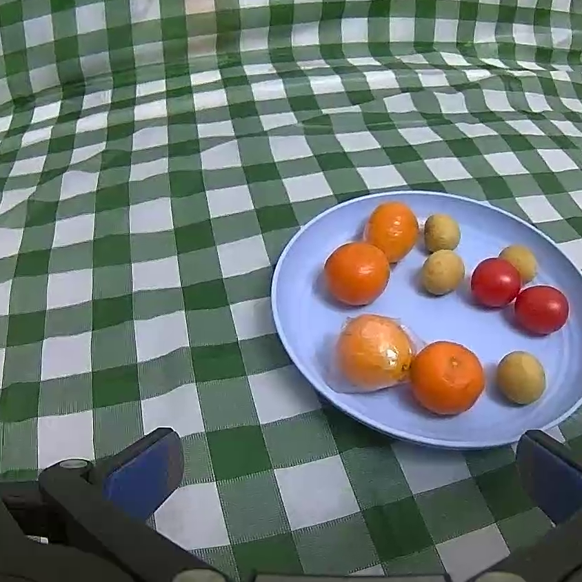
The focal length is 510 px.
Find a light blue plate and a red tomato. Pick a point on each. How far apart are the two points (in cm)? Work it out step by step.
Light blue plate: at (307, 318), depth ≈ 30.4 cm
Red tomato: at (540, 305), depth ≈ 30.2 cm
Offset in the image plane ≈ 14.3 cm
Depth offset = 30.4 - 30.2 = 0.2 cm
Distance = √(offset in the image plane² + depth offset²) = √(14.3² + 0.2²) = 14.3 cm
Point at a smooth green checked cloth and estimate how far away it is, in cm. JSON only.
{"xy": [150, 59], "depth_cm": 50.4}
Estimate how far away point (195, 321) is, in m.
0.306
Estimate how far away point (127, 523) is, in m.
0.071
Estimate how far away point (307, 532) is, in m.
0.221
